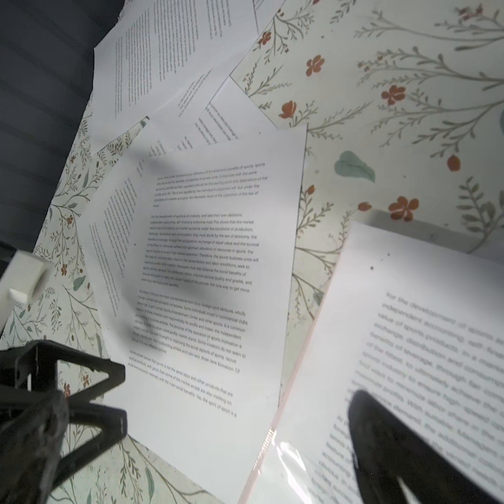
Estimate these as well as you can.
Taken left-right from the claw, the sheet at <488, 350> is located fifteen centimetres to the right.
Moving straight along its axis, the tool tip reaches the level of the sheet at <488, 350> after five centimetres.
